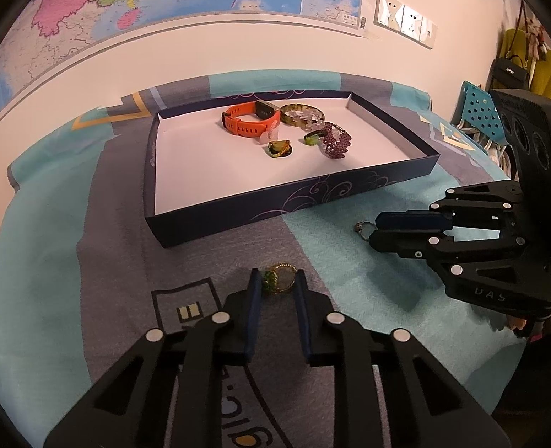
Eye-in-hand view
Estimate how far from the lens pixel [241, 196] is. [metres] Approximately 0.130 m.
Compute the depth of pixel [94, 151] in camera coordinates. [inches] Looks like 8.3 in.
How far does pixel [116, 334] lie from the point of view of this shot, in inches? Approximately 3.7 in.
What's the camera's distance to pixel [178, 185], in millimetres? Depth: 174 mm.
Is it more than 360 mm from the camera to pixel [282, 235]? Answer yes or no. no
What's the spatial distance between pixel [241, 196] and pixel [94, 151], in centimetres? Approximately 25.8 cm.
